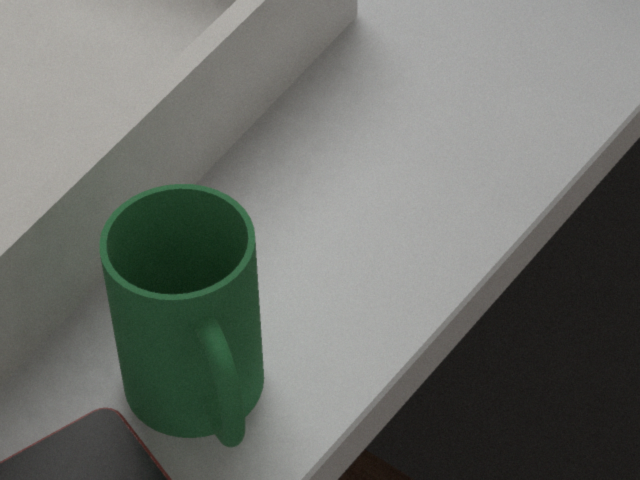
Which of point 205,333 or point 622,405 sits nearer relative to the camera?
point 205,333

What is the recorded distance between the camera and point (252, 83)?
2.708ft

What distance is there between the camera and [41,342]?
745mm

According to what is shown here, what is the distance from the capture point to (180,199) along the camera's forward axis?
0.68m

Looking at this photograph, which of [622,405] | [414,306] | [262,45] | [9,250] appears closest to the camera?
[9,250]

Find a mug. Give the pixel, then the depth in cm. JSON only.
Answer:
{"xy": [187, 326], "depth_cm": 64.8}

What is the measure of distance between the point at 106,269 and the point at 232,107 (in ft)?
0.64

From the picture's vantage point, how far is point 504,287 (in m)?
0.80

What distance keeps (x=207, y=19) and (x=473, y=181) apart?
196 millimetres

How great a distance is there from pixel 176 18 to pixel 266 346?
0.25 meters

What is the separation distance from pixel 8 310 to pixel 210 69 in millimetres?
164

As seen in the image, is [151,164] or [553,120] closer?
[151,164]

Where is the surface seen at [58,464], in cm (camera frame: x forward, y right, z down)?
(68.9, -11.7, 10.0)

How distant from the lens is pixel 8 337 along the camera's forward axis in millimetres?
717

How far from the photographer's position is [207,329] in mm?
639

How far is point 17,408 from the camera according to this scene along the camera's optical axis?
0.72 metres

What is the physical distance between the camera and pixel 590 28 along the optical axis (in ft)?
2.94

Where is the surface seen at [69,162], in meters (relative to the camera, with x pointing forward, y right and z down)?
(0.722, -0.117, -0.036)
